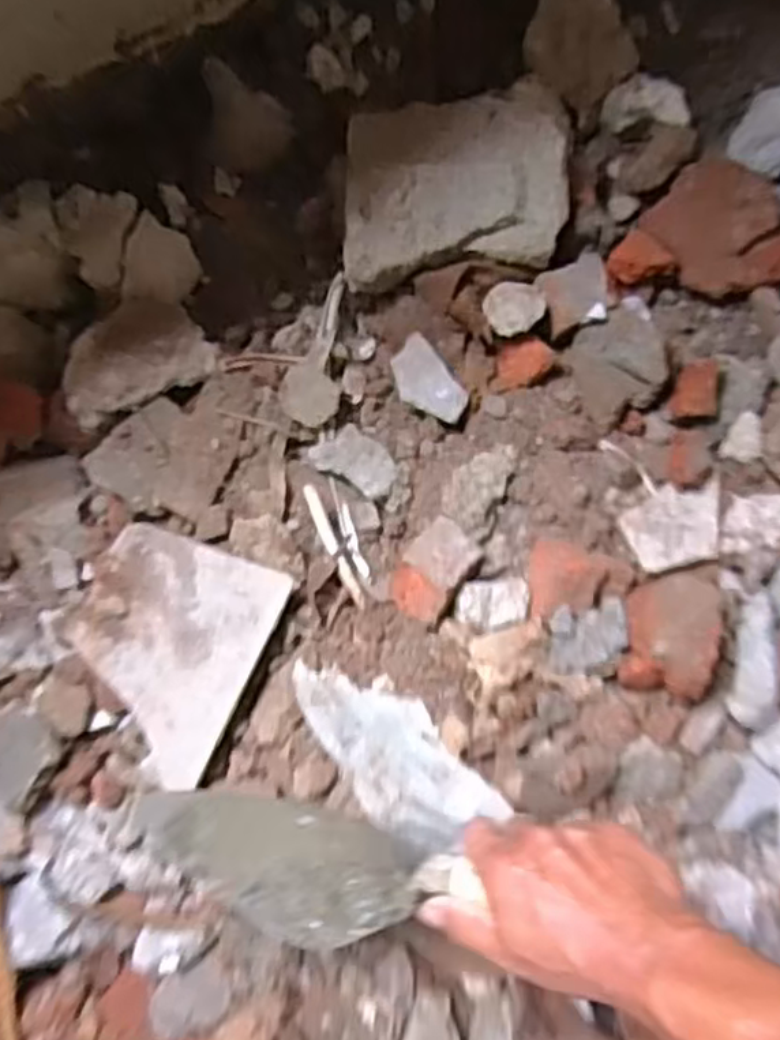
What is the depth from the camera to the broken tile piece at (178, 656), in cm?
60.4
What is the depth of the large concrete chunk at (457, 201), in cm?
64.3
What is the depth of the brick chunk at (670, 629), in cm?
63.8
